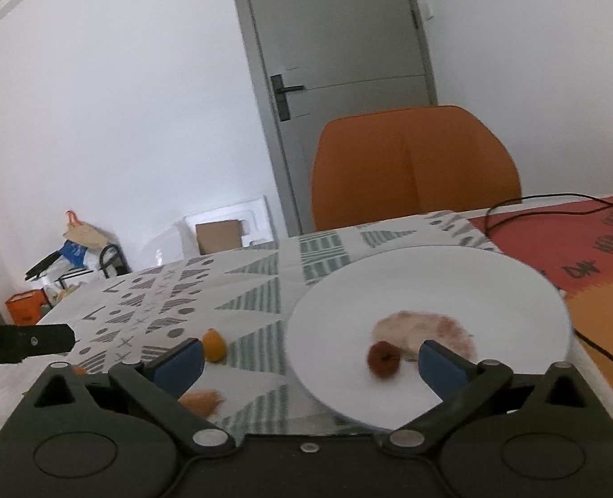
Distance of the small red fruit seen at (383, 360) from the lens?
The small red fruit seen at (383, 360) lies at roughly 20.9 cm from the camera.
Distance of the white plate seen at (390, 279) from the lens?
The white plate seen at (390, 279) lies at roughly 29.7 cm from the camera.
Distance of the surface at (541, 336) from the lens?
The surface at (541, 336) lies at roughly 17.9 cm from the camera.
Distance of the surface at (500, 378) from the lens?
The surface at (500, 378) lies at roughly 7.3 cm from the camera.
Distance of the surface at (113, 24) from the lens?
The surface at (113, 24) lies at roughly 131.4 cm from the camera.
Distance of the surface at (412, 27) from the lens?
The surface at (412, 27) lies at roughly 137.0 cm from the camera.
